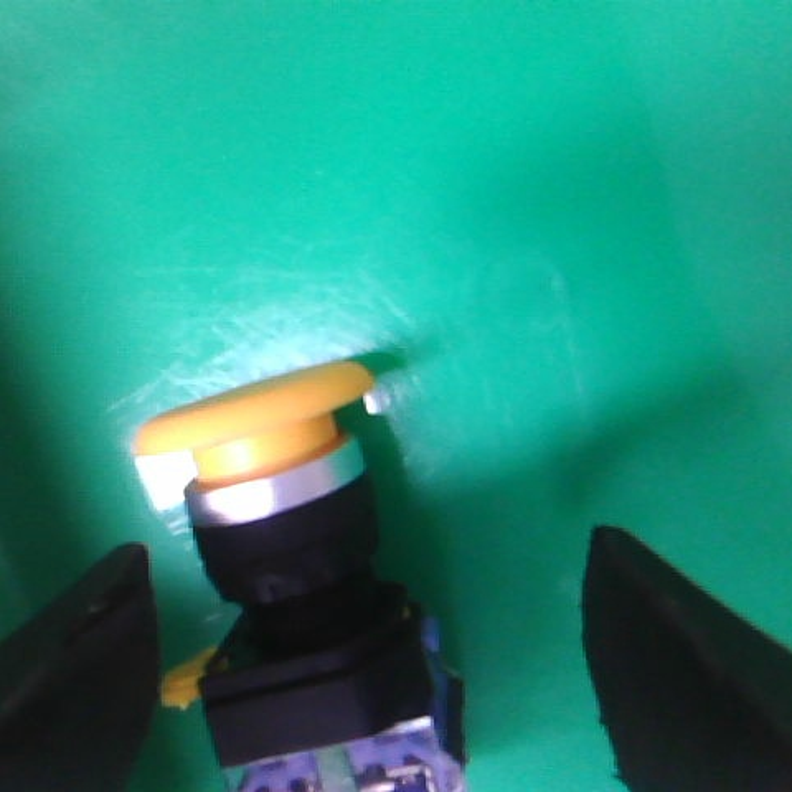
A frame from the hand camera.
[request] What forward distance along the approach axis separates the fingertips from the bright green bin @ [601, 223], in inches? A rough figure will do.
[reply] 2 in in the pointing direction.
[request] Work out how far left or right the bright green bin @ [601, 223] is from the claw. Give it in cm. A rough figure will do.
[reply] Probably 4 cm to the right.
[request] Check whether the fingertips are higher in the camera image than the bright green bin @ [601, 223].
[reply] No.
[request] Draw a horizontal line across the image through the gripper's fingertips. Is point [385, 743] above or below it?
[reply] In the image, point [385, 743] is below the gripper's fingertips.
